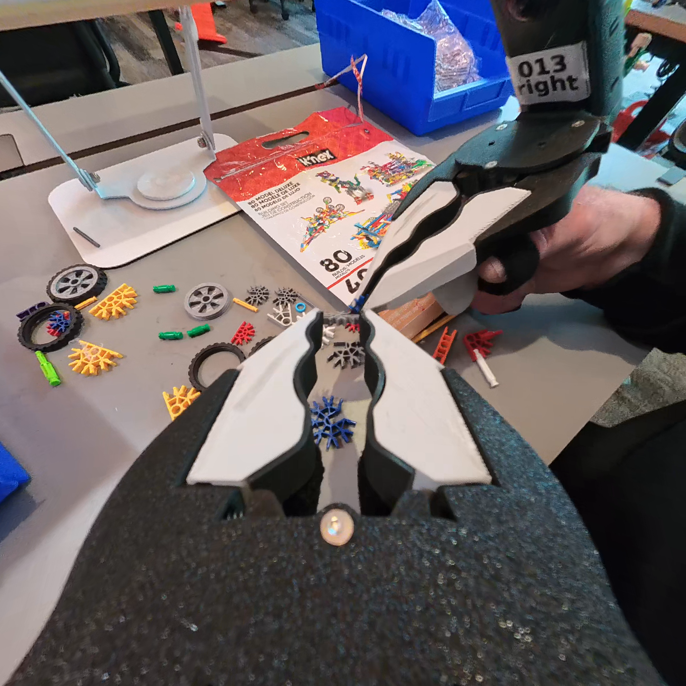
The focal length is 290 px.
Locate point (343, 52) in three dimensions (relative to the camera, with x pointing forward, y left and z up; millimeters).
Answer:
(451, -1, 455)

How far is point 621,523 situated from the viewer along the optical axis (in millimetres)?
170

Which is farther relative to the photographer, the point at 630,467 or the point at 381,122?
the point at 381,122

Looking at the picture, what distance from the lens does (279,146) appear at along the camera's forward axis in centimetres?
38.4

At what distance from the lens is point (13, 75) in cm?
89.1

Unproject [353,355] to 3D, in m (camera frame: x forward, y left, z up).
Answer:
(0.234, -0.009, -0.010)

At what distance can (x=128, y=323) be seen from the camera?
0.819ft

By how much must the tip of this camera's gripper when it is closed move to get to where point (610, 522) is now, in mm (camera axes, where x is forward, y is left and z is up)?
(23, -162, -124)

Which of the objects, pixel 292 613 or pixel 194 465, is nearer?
pixel 292 613

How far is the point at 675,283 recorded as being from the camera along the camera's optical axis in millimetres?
200

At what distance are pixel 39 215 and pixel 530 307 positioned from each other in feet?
1.703

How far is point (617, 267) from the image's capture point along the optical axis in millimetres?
202

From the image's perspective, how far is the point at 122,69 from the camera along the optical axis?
7.156 ft

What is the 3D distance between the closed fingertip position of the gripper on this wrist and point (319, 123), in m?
0.397

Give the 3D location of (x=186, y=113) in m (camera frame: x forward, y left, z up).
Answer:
(0.431, 0.235, 0.344)

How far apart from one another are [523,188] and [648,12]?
4.949 ft

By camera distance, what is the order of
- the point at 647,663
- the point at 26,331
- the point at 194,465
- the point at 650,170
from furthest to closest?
the point at 650,170
the point at 26,331
the point at 194,465
the point at 647,663

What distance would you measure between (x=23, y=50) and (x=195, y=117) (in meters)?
1.020

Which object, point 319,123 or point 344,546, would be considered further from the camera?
point 319,123

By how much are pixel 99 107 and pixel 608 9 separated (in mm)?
609

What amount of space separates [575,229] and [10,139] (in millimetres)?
648

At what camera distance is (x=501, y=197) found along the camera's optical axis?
0.486 ft

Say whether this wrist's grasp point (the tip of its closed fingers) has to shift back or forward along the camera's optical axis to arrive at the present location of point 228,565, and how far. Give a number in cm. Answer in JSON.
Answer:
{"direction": "back", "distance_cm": 10.5}

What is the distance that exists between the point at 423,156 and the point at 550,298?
0.825ft

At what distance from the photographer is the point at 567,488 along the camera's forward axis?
20.6cm

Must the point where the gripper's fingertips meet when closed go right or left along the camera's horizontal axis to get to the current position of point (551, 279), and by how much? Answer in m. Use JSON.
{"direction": "right", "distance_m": 0.153}

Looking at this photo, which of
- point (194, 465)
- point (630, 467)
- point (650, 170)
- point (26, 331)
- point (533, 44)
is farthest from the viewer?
point (650, 170)
